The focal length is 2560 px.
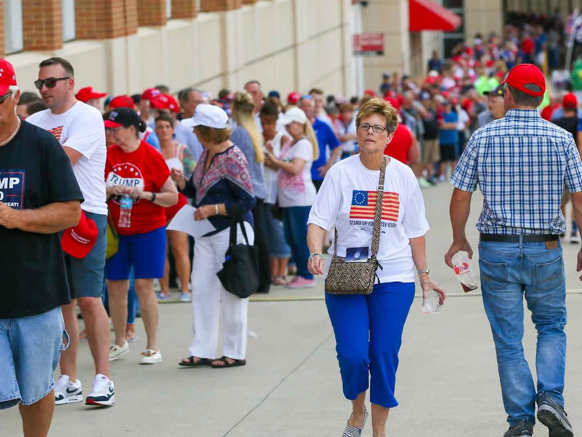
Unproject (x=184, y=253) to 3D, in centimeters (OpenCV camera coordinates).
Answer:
(-98, 33, 2359)

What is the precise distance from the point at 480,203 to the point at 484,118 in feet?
32.1

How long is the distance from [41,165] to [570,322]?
394 inches

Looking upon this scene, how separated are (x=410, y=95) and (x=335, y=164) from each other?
36006 millimetres

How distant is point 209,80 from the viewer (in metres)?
44.9

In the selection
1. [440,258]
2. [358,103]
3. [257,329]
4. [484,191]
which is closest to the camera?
[484,191]

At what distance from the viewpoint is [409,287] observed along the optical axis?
1298 centimetres

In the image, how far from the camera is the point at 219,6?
47.1m

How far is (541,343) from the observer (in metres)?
13.1

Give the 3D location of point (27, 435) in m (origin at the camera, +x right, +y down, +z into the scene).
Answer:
(-1.18, 0.97, 11.52)

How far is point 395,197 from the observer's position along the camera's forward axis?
12878 millimetres

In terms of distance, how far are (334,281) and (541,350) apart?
1.20m

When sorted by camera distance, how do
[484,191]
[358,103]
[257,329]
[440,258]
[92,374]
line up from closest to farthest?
[484,191] < [92,374] < [257,329] < [440,258] < [358,103]

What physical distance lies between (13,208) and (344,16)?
65622 mm

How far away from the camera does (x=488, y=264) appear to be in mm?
13085

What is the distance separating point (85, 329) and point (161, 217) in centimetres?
206

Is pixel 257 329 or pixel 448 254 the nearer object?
pixel 448 254

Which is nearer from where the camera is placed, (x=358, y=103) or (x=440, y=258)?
(x=440, y=258)

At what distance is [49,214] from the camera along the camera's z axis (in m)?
11.0

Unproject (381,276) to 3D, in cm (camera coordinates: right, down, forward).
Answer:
(45, 29, 1278)

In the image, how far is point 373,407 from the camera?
13.0m

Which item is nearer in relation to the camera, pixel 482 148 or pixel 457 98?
pixel 482 148

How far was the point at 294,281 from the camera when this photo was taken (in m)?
26.2
